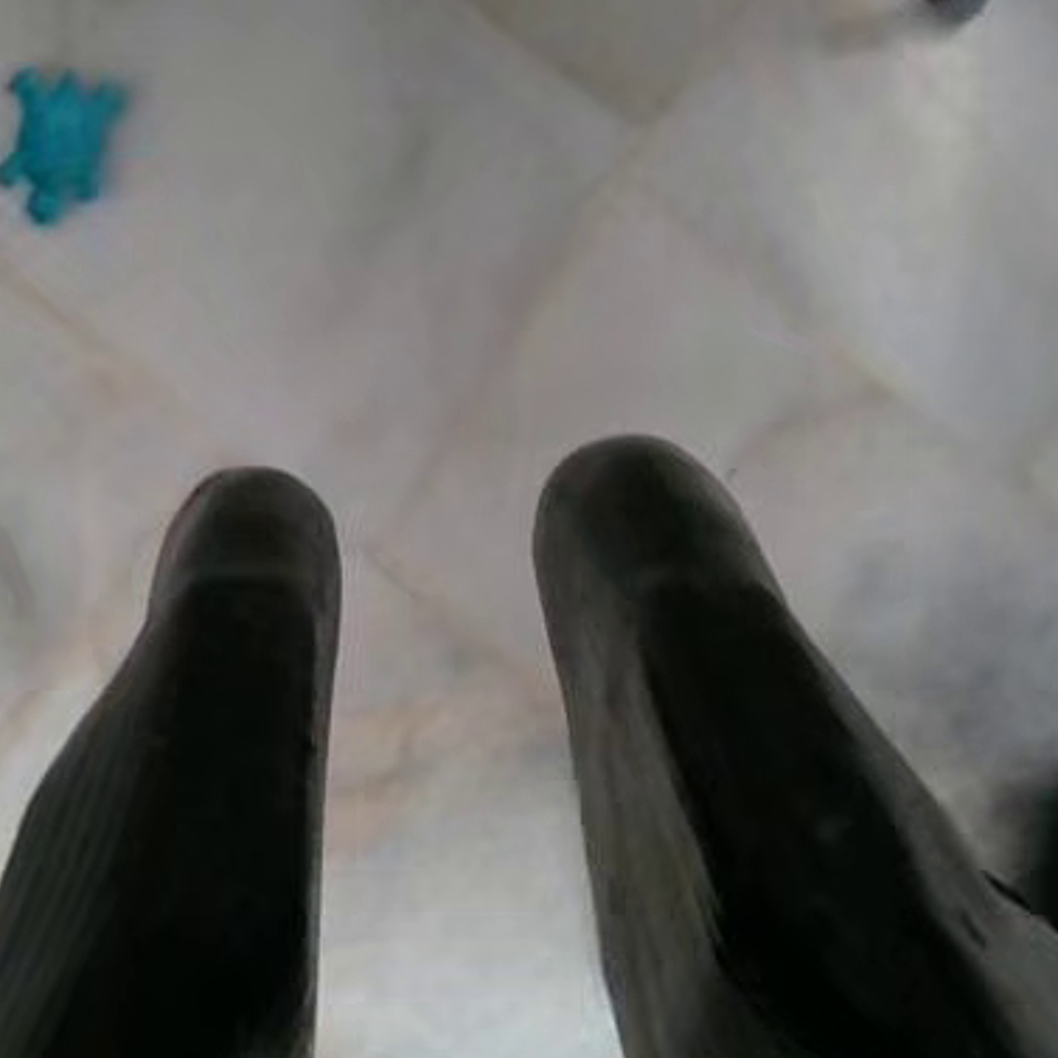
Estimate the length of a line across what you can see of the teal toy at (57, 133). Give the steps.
Real size: about 9.2 cm
Edges: (36, 221), (73, 74)
Apparent size = sqrt((73 - 36)^2 + (221 - 74)^2) = 152 px
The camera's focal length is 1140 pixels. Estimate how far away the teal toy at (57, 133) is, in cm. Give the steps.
Distance from the camera = focal length * real size / apparent size = 1140 * 9.2 / 152 = 69.0 cm
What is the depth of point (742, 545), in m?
0.086
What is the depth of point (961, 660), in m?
0.635
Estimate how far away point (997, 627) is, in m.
0.633
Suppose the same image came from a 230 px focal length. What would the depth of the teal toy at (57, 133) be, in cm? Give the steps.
Distance from the camera = focal length * real size / apparent size = 230 * 9.2 / 152 = 13.9 cm
